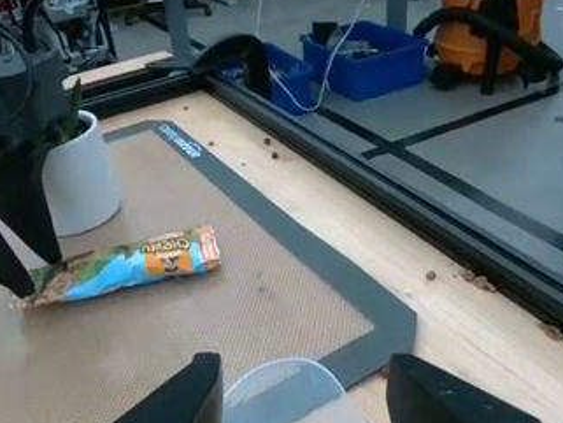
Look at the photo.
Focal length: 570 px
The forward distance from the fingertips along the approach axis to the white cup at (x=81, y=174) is thirty-three centimetres.
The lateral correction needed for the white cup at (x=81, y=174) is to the left.
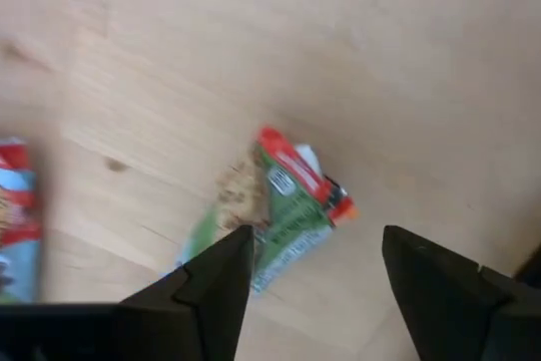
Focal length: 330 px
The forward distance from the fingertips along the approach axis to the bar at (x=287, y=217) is two centimetres.
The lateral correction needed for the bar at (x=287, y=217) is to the left.
